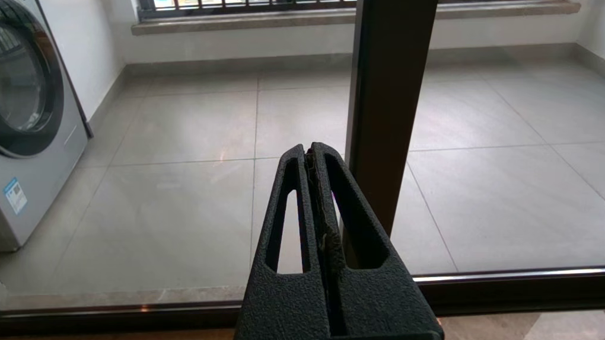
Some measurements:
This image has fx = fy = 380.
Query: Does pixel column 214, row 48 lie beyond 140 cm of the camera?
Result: yes
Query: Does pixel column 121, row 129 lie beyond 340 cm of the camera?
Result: no
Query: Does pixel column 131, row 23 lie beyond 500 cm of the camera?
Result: no
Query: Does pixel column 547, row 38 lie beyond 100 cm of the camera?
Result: yes
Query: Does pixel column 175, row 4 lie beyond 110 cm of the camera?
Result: yes
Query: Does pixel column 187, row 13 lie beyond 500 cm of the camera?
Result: no
